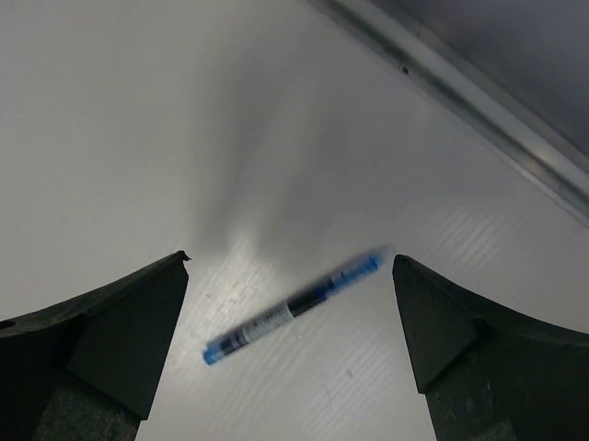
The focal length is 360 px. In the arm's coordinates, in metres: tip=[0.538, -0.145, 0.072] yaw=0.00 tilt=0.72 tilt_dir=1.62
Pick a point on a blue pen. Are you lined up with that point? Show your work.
Blue pen: at (371, 261)
Spot straight below the gripper: (295, 239)
Offset right in the image: about 0.041 m
Offset up in the image: about -0.012 m
Image right, in the arm's axes = (cos(yaw), sin(yaw)) = (cos(0.00), sin(0.00)) = (1.000, 0.000)
Image up, in the arm's axes = (-sin(yaw), cos(yaw)) = (0.000, 1.000)
Move = offset right * image right + offset up * image up = 0.041 * (1.000, 0.000) + (-0.012) * (0.000, 1.000) = (0.041, -0.012) m
New position = tip + move = (0.538, -0.145) + (0.041, -0.012) = (0.579, -0.157) m
Distance to move = sqrt(0.041^2 + (-0.012)^2) = 0.043 m
Lined up (within 0.02 m)? 0.043 >= 0.02, so no
